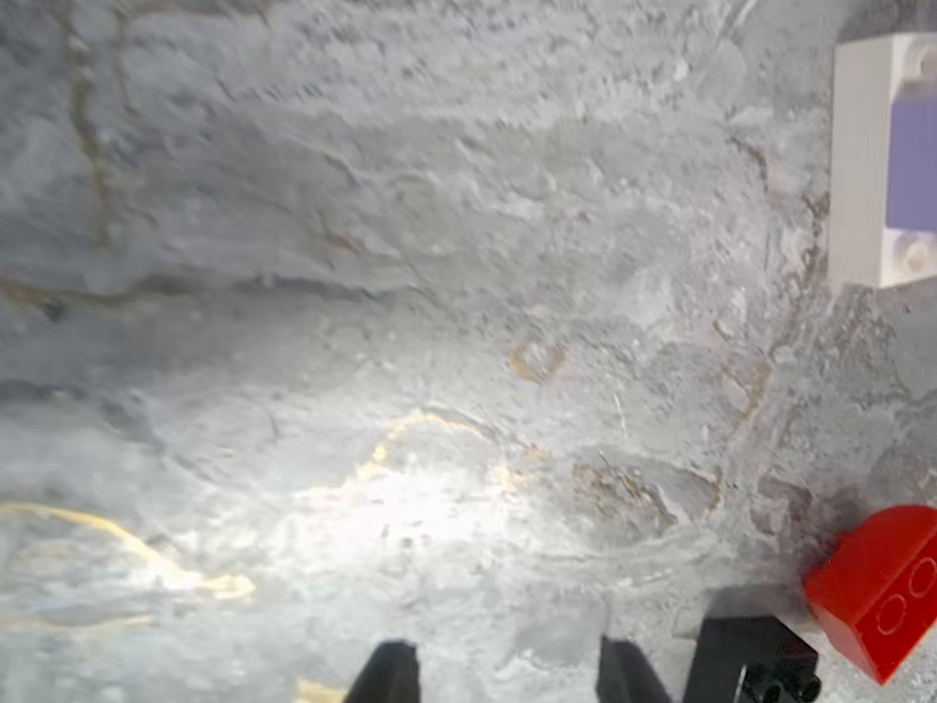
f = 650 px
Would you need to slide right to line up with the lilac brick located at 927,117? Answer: yep
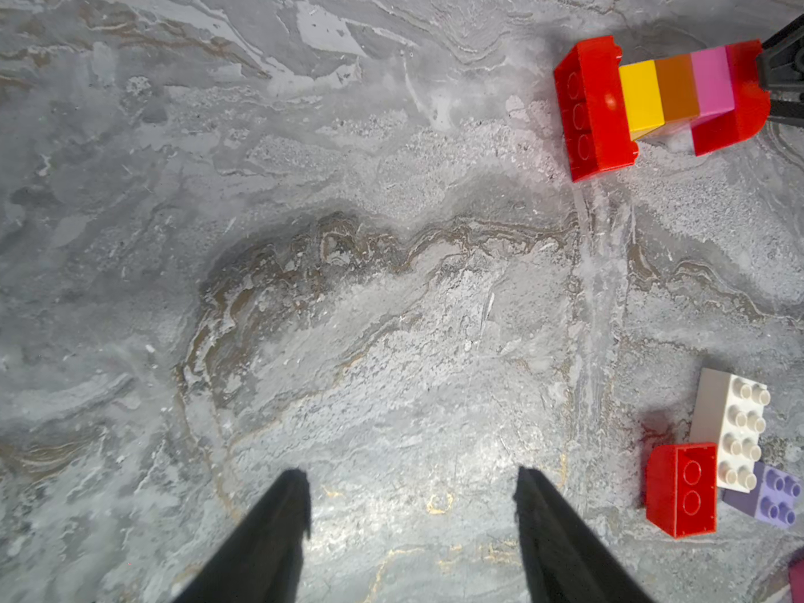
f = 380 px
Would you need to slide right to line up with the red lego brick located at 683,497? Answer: yep
